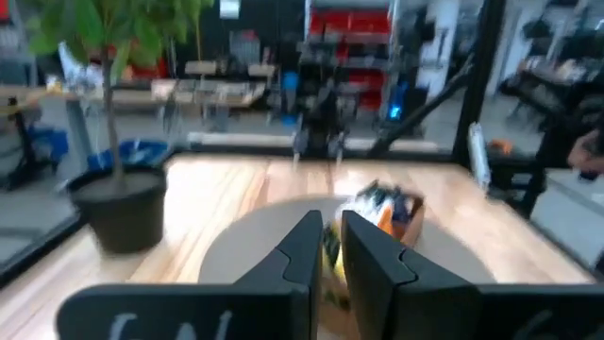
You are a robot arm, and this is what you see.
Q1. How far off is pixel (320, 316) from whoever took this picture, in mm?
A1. 315 mm or so.

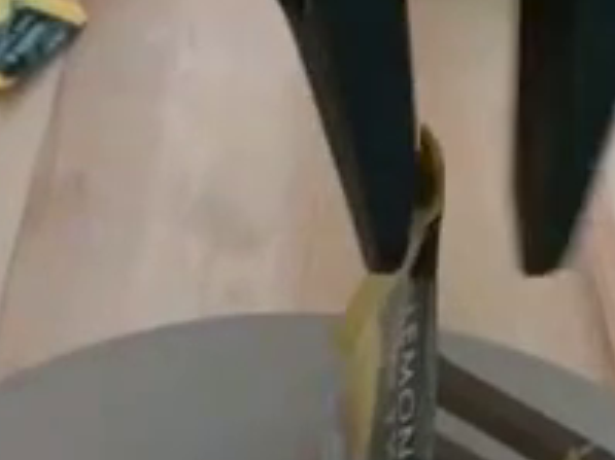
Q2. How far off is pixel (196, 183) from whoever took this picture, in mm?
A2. 390 mm or so.

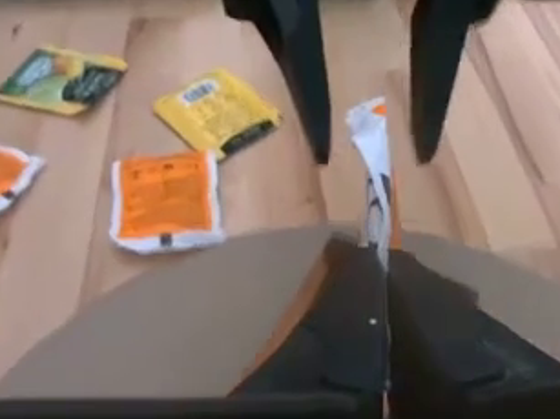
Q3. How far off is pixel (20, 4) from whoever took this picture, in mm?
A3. 512 mm or so.

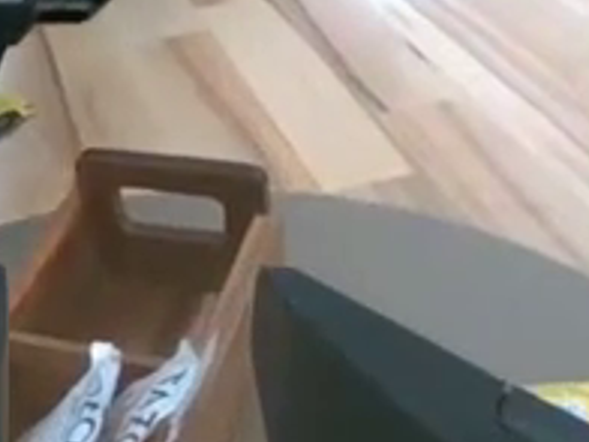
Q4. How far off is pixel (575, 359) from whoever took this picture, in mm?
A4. 359 mm or so.

